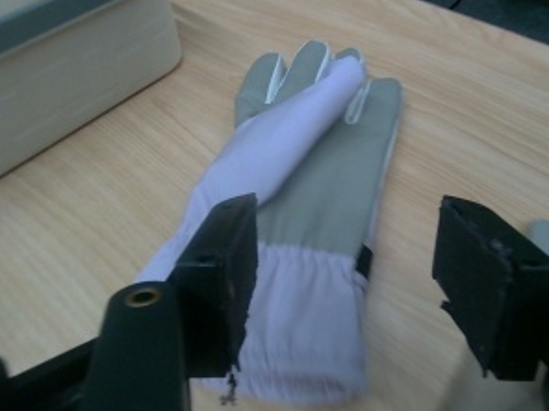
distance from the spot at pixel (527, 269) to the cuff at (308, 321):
11.5 centimeters
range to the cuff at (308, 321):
17.1 centimeters
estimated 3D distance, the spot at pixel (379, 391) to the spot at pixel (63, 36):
26.6 centimeters
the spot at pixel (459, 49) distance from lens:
32.2 centimeters
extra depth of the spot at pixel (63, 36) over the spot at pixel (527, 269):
18.5 centimeters
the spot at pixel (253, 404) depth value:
18.2 centimeters
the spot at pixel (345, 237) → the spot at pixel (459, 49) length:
22.4 centimeters
